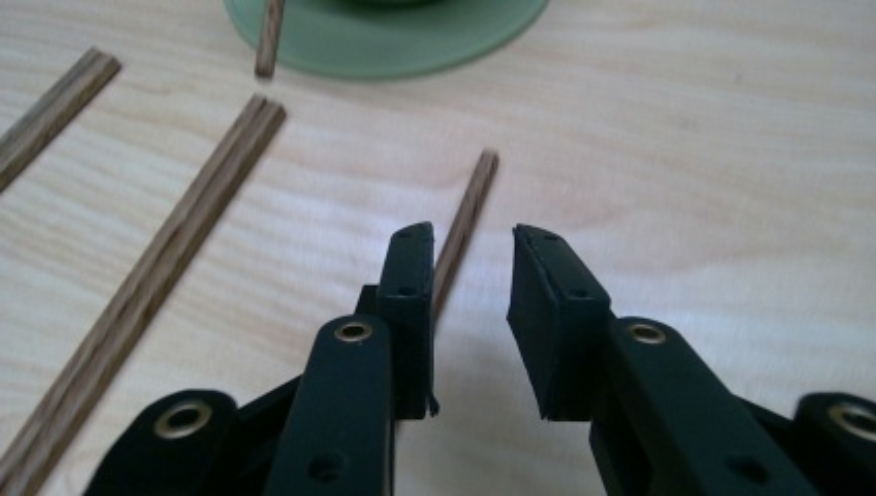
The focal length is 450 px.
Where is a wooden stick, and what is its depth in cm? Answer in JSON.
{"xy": [50, 428], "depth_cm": 12.5}
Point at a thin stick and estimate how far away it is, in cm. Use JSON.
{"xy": [265, 56], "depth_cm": 19.1}
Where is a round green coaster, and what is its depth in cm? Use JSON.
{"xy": [348, 38], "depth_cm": 19.0}
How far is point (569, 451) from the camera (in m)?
0.118
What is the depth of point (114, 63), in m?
0.193
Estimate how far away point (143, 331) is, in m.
0.139
